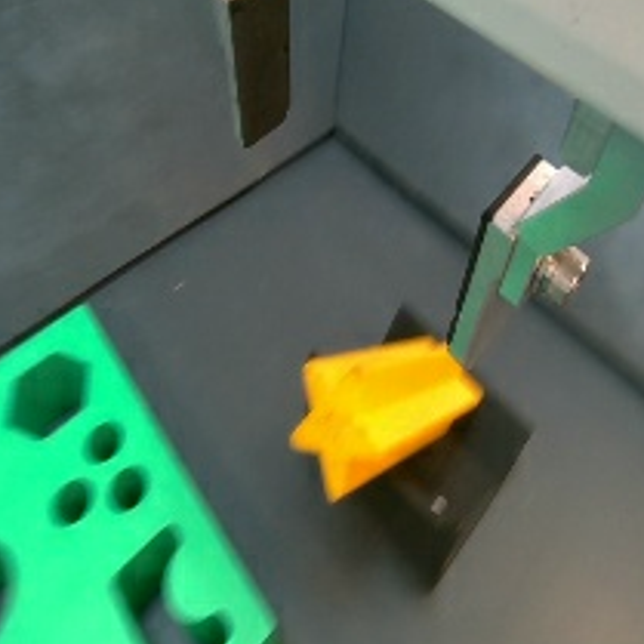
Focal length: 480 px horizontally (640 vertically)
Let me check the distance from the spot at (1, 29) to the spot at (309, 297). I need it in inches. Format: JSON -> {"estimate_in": 11.9}
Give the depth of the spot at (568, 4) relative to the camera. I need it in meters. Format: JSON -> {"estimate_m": 0.063}
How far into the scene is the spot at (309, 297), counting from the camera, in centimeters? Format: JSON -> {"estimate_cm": 43.8}
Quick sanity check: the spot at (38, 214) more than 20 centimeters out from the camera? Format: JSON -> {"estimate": true}
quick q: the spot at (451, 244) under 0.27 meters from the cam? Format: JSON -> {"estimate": false}
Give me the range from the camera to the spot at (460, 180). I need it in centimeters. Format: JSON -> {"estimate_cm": 47.9}
